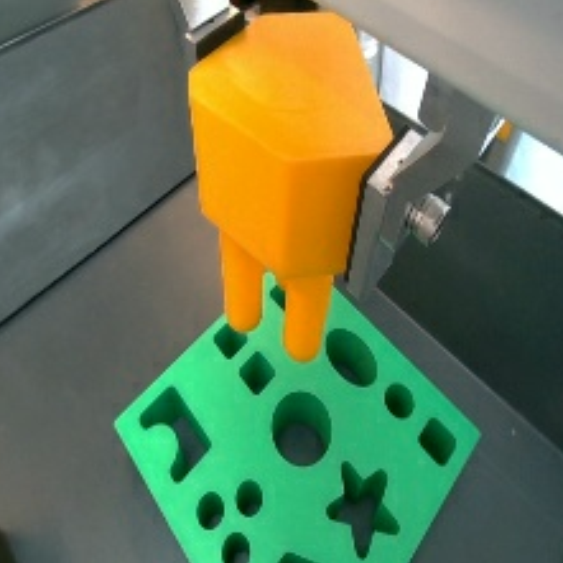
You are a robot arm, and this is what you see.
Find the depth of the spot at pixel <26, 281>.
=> 46.6 cm
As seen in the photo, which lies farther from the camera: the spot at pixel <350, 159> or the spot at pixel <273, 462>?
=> the spot at pixel <273, 462>
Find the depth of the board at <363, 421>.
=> 35.5 cm
